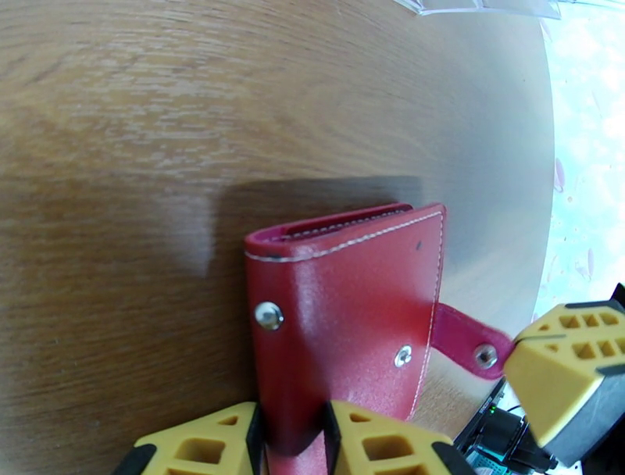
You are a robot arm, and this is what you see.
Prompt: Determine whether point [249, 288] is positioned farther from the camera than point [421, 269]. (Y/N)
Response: N

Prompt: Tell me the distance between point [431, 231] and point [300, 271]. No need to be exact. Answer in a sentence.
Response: As the crow flies, point [431, 231] to point [300, 271] is 6 cm.

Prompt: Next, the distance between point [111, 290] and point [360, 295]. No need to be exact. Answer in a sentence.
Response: Measured point to point, point [111, 290] and point [360, 295] are 6 cm apart.

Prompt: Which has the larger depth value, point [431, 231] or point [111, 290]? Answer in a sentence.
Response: Checking point [431, 231] against point [111, 290], the farther from the camera turns out to be point [431, 231].

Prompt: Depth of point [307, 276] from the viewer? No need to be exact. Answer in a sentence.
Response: The distance from the camera to point [307, 276] is 7 cm.

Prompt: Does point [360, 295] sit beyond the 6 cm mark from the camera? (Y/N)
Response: Y

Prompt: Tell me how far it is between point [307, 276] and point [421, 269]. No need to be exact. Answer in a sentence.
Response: The distance of point [307, 276] from point [421, 269] is about 5 cm.

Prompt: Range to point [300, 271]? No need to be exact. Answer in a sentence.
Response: The estimated depth of point [300, 271] from the camera is 7 cm.

